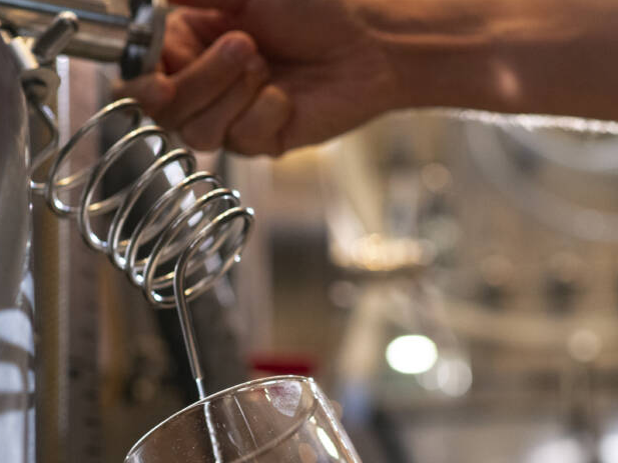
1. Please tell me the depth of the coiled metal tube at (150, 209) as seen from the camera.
65.4 cm
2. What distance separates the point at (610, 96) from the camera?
97.0 cm
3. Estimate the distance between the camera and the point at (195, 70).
82.0 cm
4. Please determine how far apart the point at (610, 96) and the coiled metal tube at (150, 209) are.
40.9 cm
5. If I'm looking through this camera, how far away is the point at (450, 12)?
94.6 cm
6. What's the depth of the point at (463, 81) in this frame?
94.9 cm
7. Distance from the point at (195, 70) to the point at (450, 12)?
19.3 cm
